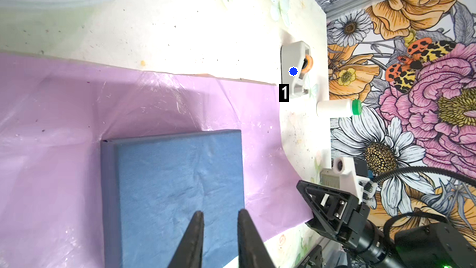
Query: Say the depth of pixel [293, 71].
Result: 40.4 centimetres
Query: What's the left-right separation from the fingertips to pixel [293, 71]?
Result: 16.7 centimetres to the right
